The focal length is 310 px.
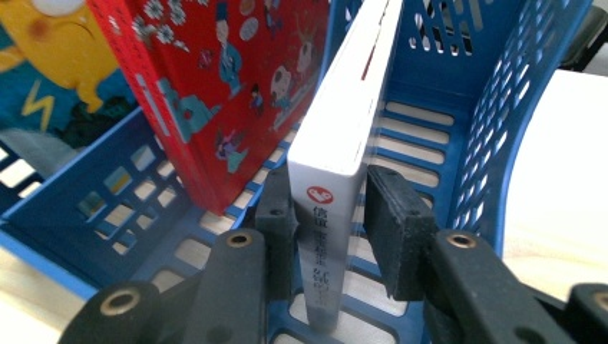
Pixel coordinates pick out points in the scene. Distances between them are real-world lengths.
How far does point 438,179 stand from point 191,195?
0.175m

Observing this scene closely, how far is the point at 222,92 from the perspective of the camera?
0.171 metres

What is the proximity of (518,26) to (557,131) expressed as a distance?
123 millimetres

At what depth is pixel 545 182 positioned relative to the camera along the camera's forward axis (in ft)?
0.737

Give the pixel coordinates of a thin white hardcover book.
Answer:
[344,135]

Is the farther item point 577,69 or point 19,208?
point 577,69

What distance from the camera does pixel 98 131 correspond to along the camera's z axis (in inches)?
7.87

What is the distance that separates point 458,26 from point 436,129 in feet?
0.260

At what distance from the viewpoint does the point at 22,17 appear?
0.509 feet

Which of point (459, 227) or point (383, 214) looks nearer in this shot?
point (383, 214)

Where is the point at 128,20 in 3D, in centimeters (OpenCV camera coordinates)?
(-6.4, -5.5, 11.3)

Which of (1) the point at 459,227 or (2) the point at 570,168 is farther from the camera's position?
(2) the point at 570,168

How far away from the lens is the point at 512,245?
19.4 centimetres

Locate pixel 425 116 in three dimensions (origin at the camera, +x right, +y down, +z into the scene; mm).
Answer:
(107, -48, 274)

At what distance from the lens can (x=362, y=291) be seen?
0.179 m

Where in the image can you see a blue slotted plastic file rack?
[501, 108]

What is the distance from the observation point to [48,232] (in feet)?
0.435

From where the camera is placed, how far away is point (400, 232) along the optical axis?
73 millimetres

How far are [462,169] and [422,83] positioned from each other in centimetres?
9.8
